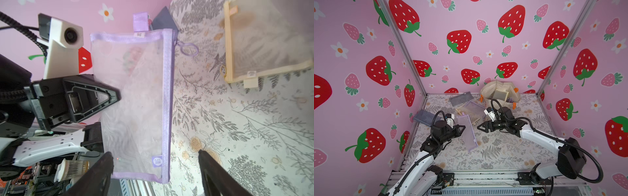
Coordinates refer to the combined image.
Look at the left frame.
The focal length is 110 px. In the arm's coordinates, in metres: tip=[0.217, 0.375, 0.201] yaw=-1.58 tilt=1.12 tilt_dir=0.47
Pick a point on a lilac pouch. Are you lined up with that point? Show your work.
Lilac pouch: at (132, 101)
Where the gripper would land, going straight down: (221, 157)
Offset right in the image ≈ -0.038 m
Offset up in the image ≈ 0.061 m
Image right, in the arm's axes = (cos(yaw), sin(yaw)) = (cos(-1.58), sin(-1.58)) = (-0.009, -1.000)
Image up, in the arm's axes = (-sin(yaw), cos(yaw)) = (1.000, -0.009)
Move = offset right × image right + offset up × image up = -0.038 × (-0.009, -1.000) + 0.061 × (1.000, -0.009) = (0.061, 0.037) m
Goal = tip + move = (0.217, 0.375) + (0.061, 0.037) = (0.278, 0.412) m
Length of the move = √(0.061² + 0.037²) = 0.071 m
Lined up (within 0.02 m)? 0.071 ≥ 0.02, so no
